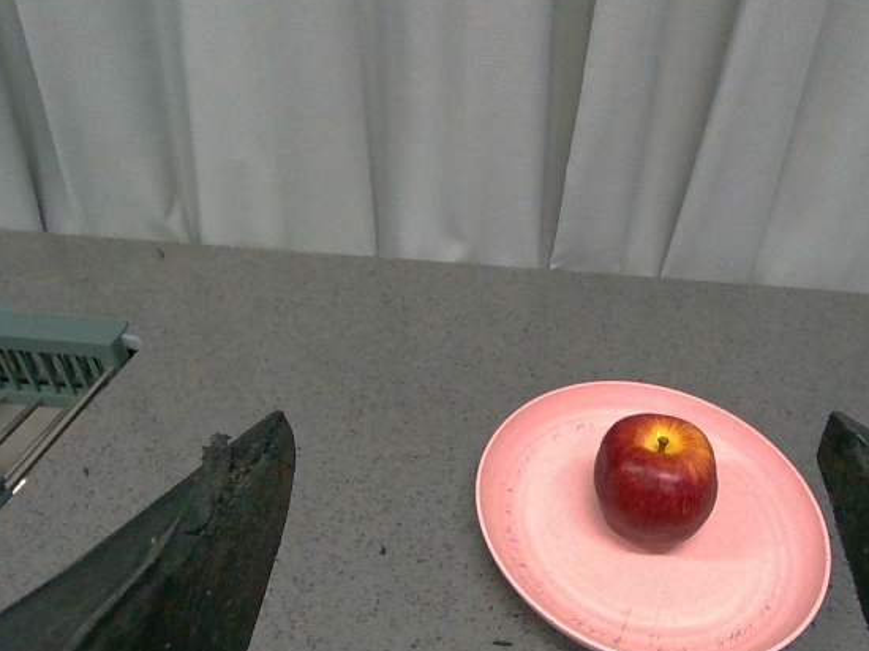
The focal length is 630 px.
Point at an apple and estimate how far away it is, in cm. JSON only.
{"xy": [656, 470], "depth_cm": 37.4}
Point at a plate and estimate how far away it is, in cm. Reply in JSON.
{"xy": [716, 604], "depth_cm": 37.8}
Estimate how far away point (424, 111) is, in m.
0.64
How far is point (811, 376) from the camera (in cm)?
58.5
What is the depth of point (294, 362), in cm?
56.4
